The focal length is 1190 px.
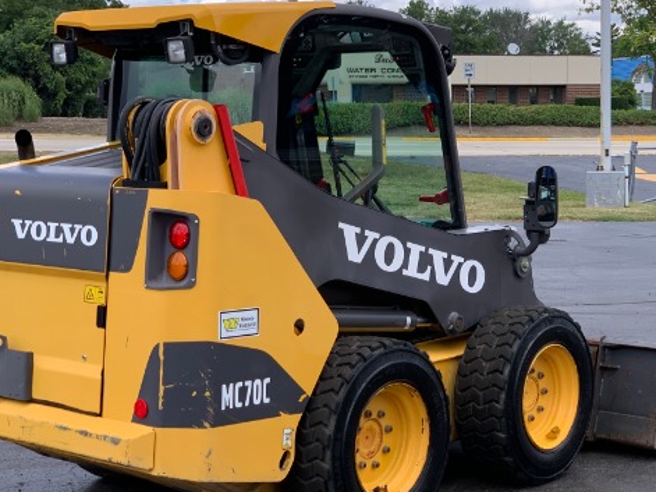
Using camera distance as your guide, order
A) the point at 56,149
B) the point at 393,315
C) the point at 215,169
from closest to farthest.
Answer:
the point at 215,169 < the point at 393,315 < the point at 56,149

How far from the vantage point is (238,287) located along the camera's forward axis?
451 centimetres

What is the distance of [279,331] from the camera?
4.71 meters

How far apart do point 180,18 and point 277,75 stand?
1.55 ft

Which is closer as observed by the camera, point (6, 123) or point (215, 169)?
point (215, 169)

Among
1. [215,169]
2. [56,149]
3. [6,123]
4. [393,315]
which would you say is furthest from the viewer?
[6,123]

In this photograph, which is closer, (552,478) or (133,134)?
(133,134)

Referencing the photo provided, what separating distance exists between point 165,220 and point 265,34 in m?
0.97

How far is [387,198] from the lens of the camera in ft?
18.3

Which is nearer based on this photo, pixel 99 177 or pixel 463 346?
pixel 99 177

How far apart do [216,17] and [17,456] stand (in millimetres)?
2937

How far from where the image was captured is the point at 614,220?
19801 millimetres

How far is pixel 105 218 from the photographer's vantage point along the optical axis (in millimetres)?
4555

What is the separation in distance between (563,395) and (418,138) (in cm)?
156

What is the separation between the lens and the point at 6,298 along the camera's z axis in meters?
4.93

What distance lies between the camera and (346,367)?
4.91 m

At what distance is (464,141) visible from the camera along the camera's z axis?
43171 mm

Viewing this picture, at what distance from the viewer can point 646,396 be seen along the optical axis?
646 cm

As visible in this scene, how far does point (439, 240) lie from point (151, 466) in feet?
6.26

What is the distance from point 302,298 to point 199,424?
689 millimetres

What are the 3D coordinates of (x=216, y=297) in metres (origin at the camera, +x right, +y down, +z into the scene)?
(-0.41, 0.19, 4.43)

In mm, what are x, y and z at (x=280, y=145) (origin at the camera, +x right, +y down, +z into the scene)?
(-202, -428, 5086)

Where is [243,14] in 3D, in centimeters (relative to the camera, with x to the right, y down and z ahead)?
(-34, -94, 481)
